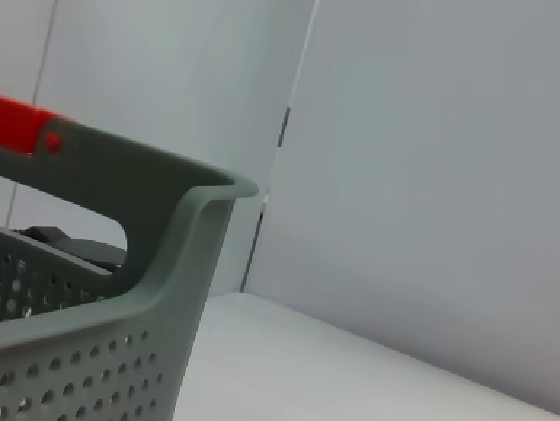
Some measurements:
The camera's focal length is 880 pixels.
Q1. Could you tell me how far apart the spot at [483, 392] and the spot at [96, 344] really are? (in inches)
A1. 23.9

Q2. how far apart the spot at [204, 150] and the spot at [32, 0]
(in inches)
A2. 10.9

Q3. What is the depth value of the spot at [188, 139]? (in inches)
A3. 30.7

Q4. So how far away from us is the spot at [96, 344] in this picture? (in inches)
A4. 10.8

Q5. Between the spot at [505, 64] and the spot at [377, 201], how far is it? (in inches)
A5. 7.1

